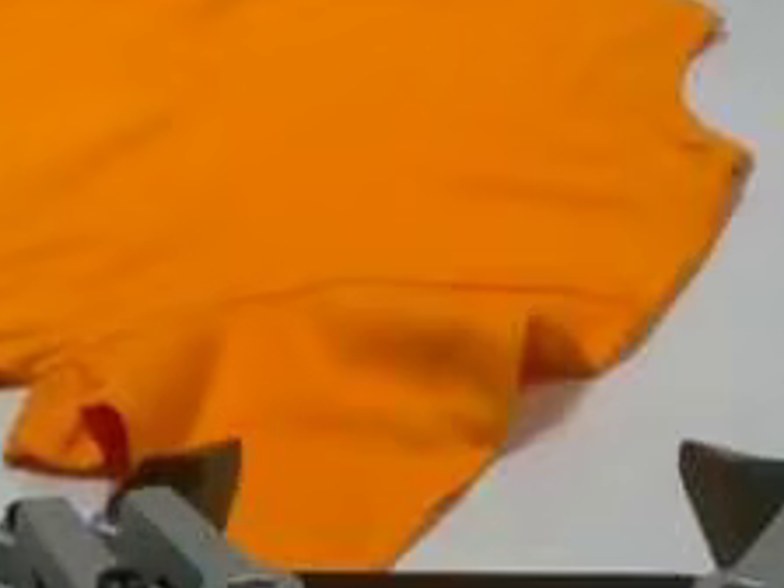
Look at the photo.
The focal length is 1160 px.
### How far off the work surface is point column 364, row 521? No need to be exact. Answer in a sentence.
Relative to the work surface, the height of point column 364, row 521 is 0.00 m.

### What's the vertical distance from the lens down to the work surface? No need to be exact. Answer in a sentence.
The lens's height over the work surface is 0.21 m.

